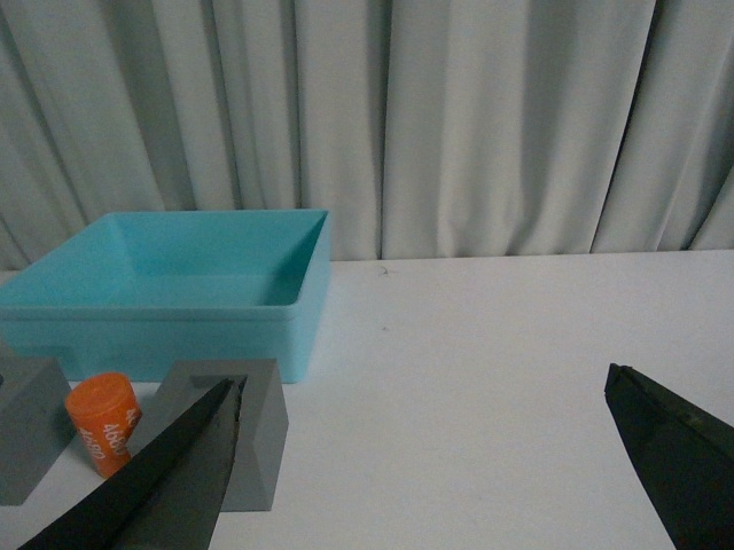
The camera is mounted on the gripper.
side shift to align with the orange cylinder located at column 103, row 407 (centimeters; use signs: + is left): 21
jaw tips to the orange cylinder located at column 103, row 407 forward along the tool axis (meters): 0.18
